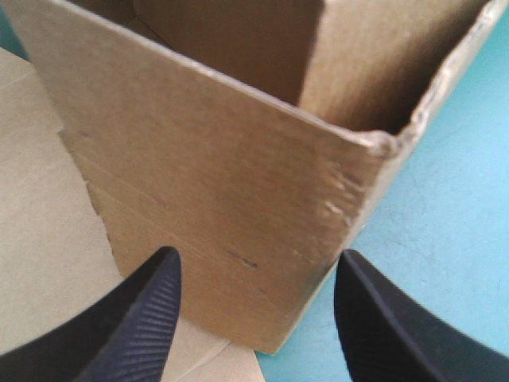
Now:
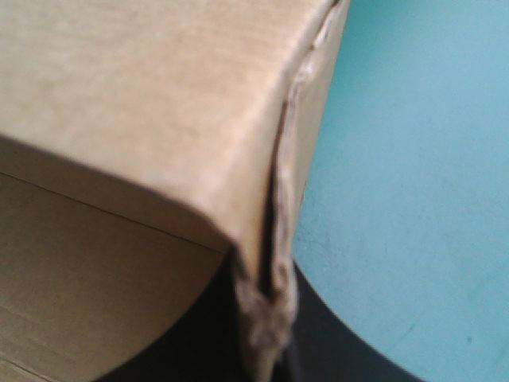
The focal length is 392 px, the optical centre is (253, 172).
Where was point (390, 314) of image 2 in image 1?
hidden
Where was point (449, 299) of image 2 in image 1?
out of view
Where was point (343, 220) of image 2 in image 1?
[435, 230]
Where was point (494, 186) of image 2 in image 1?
out of view
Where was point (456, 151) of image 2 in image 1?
out of view
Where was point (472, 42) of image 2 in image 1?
out of view
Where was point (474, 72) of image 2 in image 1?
out of view
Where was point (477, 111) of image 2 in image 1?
out of view
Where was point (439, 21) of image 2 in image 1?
out of view
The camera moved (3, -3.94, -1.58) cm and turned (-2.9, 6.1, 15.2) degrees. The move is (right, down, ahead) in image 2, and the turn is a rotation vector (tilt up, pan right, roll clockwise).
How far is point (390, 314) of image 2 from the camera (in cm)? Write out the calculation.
Same point in image 1: hidden, so can't triangulate
Estimated depth: about 26.1 cm
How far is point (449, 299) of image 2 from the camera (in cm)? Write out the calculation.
Same point in image 1: out of view, so can't triangulate
Estimated depth: about 26.6 cm
